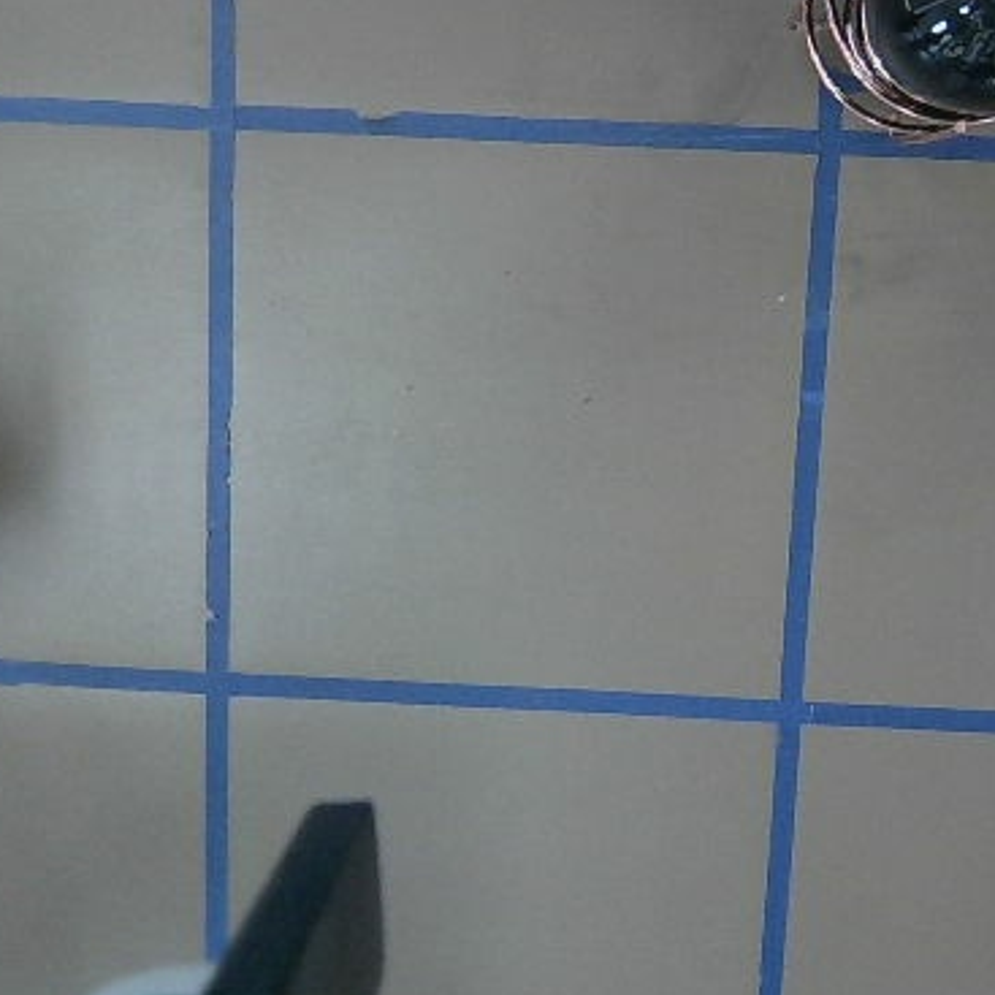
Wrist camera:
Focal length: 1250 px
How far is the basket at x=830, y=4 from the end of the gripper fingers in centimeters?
28.1 cm
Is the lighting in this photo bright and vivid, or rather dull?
Rather dull
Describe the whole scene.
A mostly empty grey surface is marked into a grid with strips of blue tape. Part of a round, coppery wire object with something dark and shiny inside it shows at the top right. A dark gripper finger reaches in from the bottom edge.
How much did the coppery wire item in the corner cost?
The photo doesn't show its price, so I can't tell.
